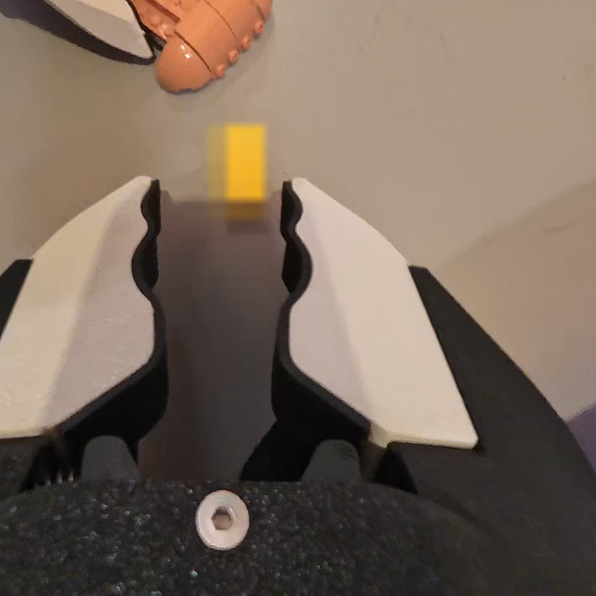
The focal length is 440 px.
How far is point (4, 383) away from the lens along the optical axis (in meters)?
0.065

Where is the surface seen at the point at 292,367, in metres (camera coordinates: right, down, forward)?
(-0.002, 0.010, 0.076)

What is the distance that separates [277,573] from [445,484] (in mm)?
26

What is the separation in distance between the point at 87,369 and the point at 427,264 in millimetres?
130

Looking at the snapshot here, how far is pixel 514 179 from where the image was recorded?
0.566 ft

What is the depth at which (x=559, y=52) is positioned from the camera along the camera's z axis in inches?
6.89

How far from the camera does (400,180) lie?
0.559ft

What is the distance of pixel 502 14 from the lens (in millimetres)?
175

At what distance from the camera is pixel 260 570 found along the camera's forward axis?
53 millimetres

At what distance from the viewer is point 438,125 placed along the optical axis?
17.2cm

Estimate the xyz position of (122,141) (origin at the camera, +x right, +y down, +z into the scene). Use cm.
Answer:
(-7.2, -6.6, 16.5)

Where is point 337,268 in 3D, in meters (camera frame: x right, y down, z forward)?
(0.008, -0.008, 0.096)

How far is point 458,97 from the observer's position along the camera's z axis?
0.566 feet

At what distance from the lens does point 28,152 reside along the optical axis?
162 millimetres
